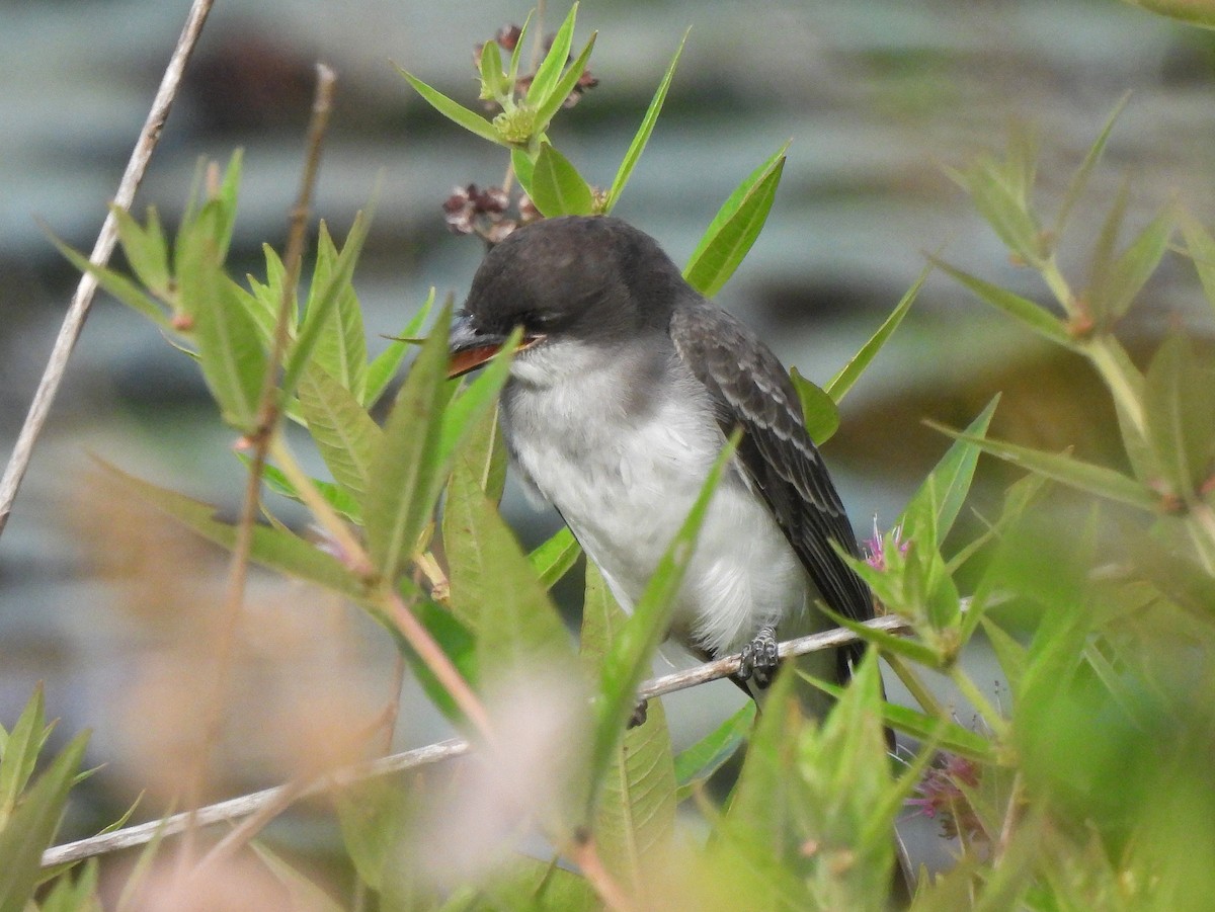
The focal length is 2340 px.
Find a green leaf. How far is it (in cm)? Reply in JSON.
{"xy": [649, 625], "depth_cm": 49.6}
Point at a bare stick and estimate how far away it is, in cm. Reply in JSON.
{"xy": [419, 754], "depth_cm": 64.9}
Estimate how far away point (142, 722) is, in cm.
59.2
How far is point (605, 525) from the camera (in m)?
0.952
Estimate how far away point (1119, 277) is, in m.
0.518
